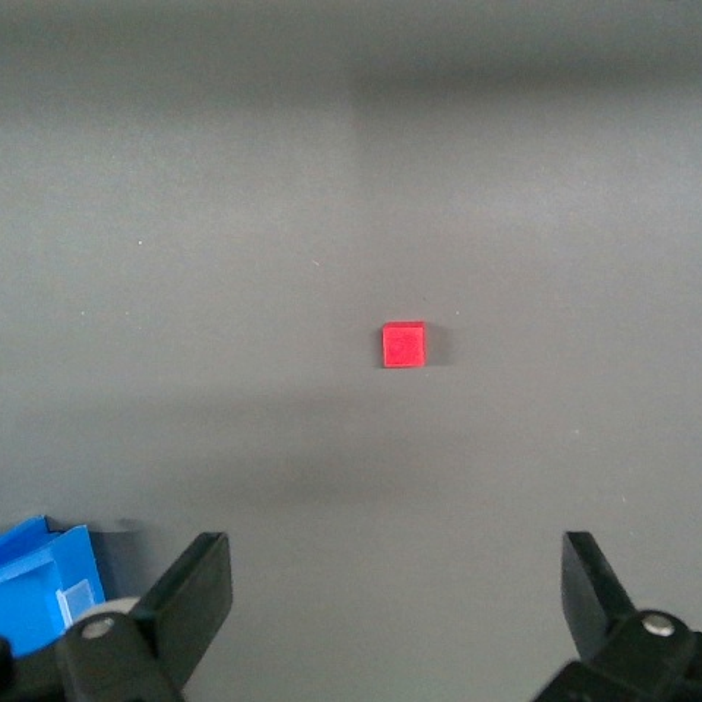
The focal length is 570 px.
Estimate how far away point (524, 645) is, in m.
0.596
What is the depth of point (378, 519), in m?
0.577
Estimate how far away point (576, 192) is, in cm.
51.4
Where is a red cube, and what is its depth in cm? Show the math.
Location: (404, 337)
Endpoints: (403, 322), (403, 367)
Span in the image = 367 - 322 = 45 px
Real span: about 4.3 cm
Distance from the camera = focal length * real span / span in the image = 570 * 4.3 / 45 = 54.5 cm
